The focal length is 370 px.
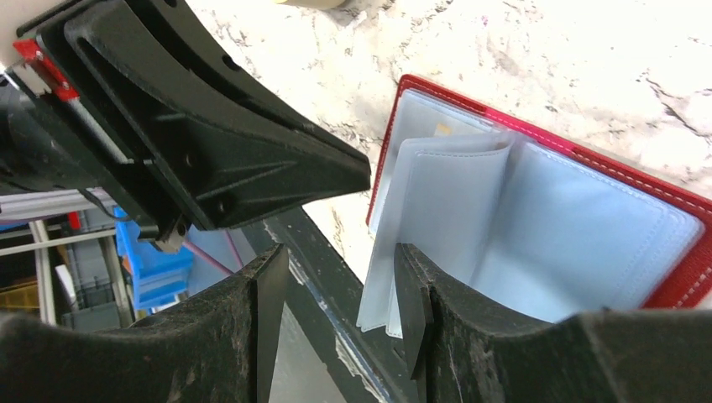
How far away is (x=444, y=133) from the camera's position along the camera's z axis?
181mm

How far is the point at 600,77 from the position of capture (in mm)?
133

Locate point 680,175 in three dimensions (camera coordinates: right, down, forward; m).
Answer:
(0.107, -0.009, 0.120)

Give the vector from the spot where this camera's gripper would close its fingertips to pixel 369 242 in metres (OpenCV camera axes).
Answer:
(0.015, 0.009, 0.115)

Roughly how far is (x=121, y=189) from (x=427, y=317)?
13.0cm

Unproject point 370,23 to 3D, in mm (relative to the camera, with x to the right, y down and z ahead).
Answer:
(7, -111, 222)

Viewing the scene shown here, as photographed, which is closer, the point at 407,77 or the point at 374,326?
the point at 374,326

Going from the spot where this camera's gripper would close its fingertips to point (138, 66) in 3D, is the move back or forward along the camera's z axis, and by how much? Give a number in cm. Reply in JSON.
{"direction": "back", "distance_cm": 2.9}

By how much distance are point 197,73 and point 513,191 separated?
143 millimetres

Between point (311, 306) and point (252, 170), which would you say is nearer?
point (252, 170)

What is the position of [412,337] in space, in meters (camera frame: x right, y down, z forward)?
(0.017, 0.041, 0.112)

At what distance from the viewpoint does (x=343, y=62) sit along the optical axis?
0.249 metres

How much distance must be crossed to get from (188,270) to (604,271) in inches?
31.06

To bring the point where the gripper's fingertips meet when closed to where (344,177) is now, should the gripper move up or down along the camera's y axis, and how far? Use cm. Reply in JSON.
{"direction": "up", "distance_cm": 3.1}

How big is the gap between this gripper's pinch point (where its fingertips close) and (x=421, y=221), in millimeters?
34

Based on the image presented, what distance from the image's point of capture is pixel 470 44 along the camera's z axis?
172 millimetres

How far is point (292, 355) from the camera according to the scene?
1.375 ft

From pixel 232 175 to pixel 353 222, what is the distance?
0.127 metres

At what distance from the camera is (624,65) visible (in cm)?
12.6

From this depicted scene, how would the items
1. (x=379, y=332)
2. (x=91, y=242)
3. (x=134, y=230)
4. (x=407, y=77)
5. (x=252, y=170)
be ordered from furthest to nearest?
(x=91, y=242) > (x=134, y=230) > (x=379, y=332) > (x=407, y=77) > (x=252, y=170)

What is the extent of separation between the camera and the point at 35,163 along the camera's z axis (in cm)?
15.1

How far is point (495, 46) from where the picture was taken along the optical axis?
162 millimetres

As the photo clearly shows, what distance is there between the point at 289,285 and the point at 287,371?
13.1cm

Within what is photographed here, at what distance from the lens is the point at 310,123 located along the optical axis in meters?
0.169

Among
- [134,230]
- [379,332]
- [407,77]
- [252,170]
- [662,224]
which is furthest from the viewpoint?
[134,230]

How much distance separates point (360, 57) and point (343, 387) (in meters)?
0.281

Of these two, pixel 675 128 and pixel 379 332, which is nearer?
pixel 675 128
